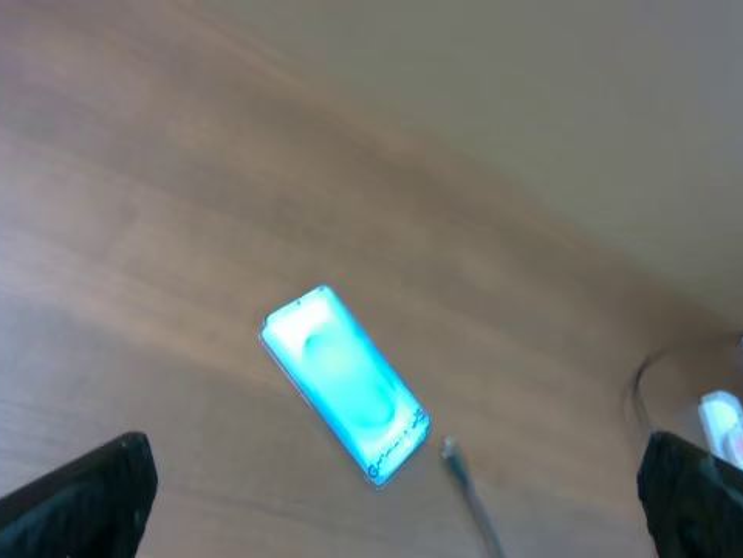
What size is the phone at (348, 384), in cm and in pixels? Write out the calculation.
Real size ≈ 14.5 cm
Edge pixels: (288, 305), (406, 458)
Size in pixels = sqrt((406 - 288)^2 + (458 - 305)^2) = 193 px
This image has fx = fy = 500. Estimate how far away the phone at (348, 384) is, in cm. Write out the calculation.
Distance = focal length * real size / size in pixels = 500 * 14.5 / 193 = 37.6 cm
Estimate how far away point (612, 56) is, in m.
0.521
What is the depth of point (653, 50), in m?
0.511
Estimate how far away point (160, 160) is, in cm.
40.1
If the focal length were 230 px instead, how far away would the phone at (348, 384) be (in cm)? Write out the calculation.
Distance = focal length * real size / size in pixels = 230 * 14.5 / 193 = 17.3 cm
